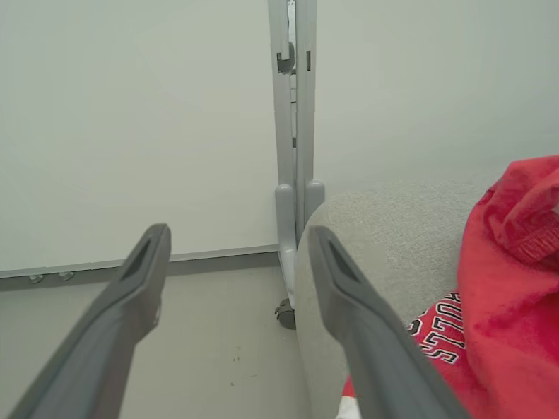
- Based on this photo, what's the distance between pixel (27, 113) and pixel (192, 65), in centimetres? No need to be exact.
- approx. 35 cm
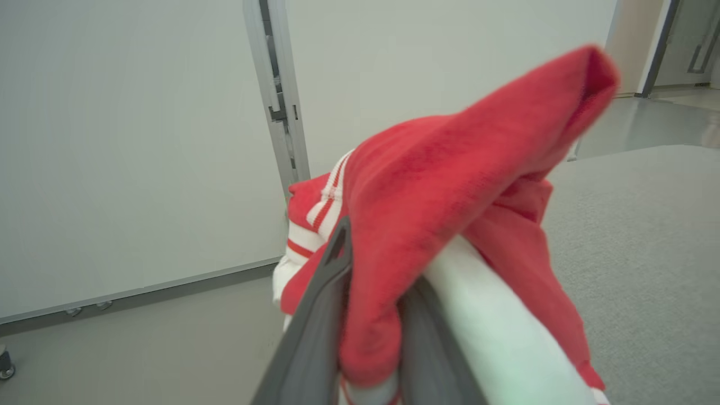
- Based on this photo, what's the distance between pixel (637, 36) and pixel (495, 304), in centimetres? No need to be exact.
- approx. 408 cm
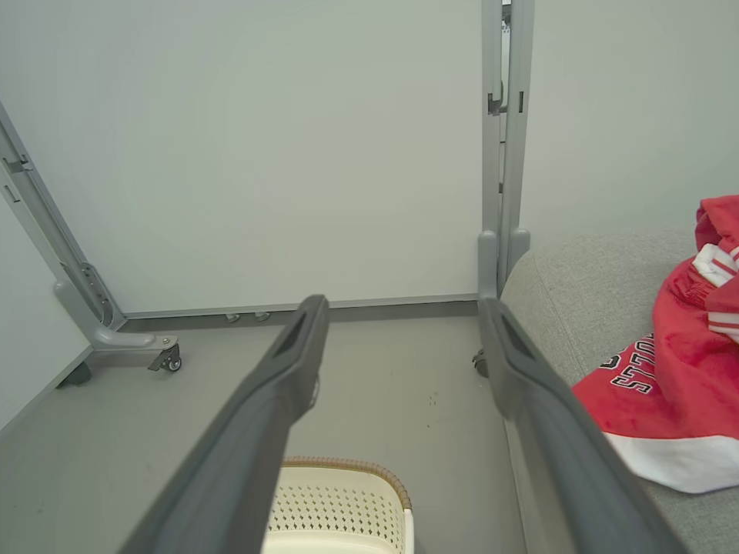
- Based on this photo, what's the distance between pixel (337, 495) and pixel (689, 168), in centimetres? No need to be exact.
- approx. 83 cm
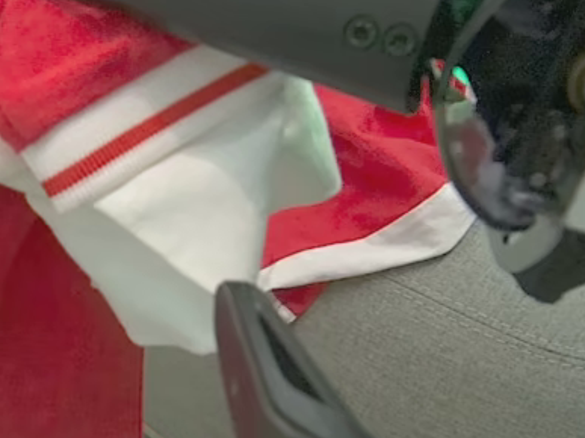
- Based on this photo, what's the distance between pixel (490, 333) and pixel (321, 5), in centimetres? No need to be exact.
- approx. 35 cm
